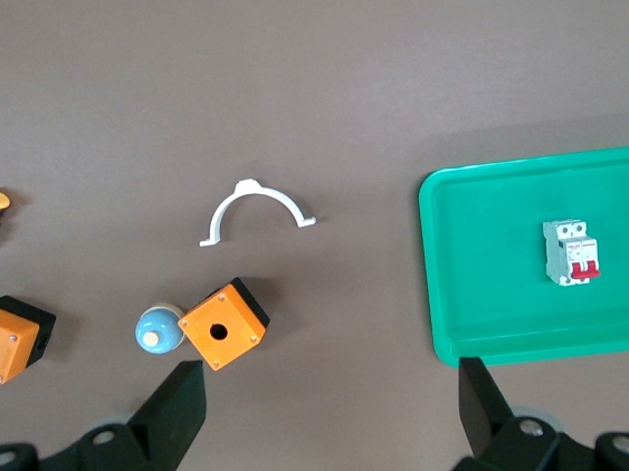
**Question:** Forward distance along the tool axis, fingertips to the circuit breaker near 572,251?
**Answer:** 0.332 m

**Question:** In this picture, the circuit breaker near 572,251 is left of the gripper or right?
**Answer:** right

